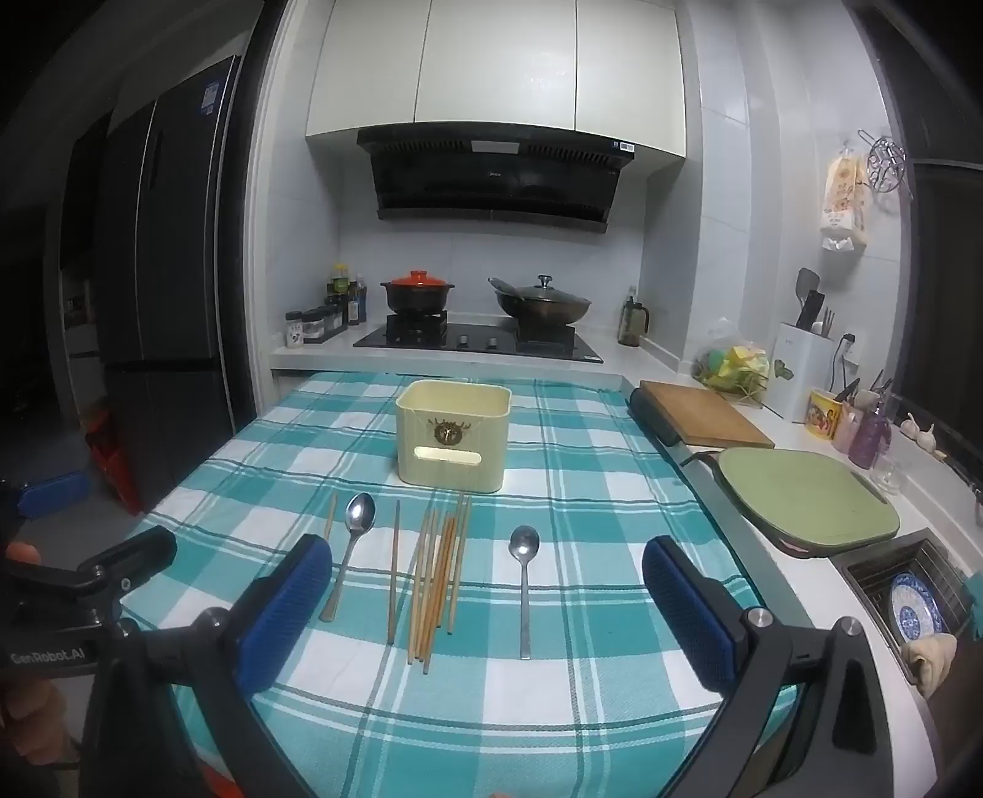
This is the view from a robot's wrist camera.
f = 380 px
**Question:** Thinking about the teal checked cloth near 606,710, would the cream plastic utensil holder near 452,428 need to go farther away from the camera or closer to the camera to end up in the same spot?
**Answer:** closer

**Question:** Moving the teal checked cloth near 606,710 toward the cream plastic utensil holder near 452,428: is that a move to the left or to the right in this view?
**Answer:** left

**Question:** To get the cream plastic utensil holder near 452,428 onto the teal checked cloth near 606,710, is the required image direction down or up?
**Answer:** down

